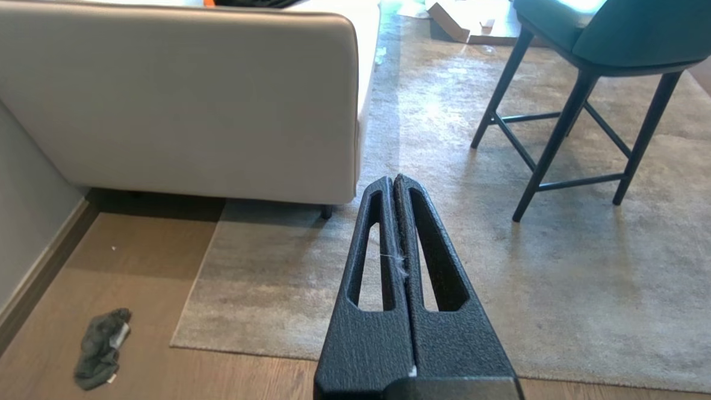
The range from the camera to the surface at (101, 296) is 1075 mm.
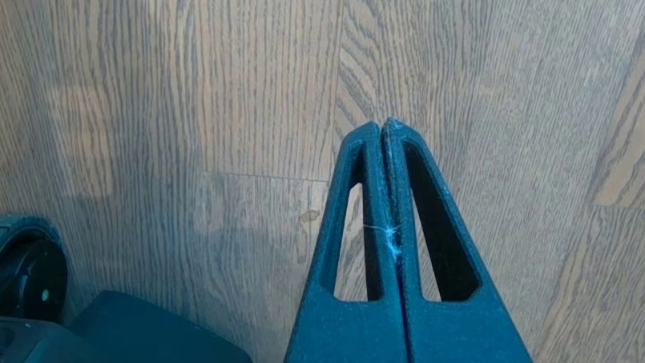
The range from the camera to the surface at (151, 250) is 552 mm.
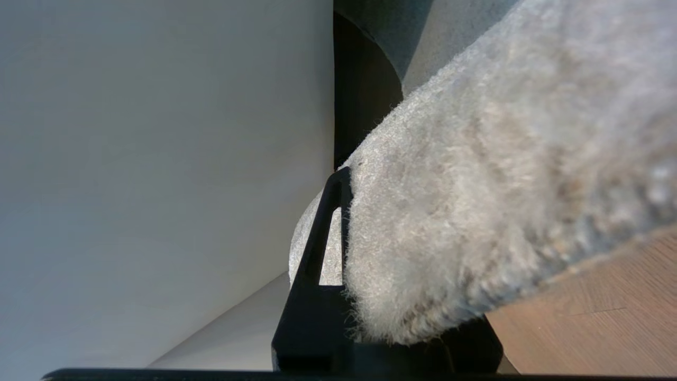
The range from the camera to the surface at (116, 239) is 328 mm.
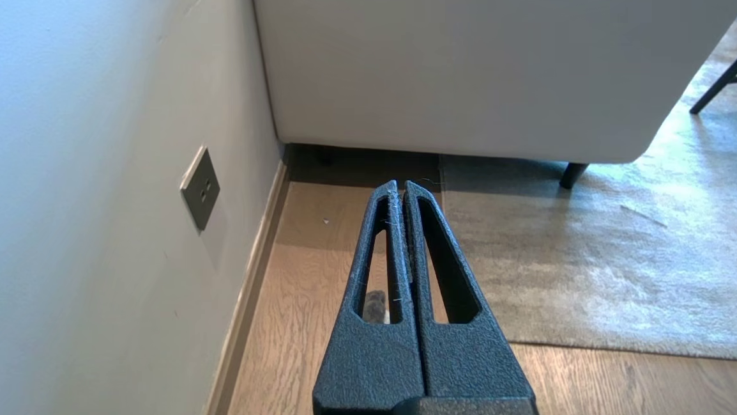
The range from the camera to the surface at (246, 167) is 776 mm.
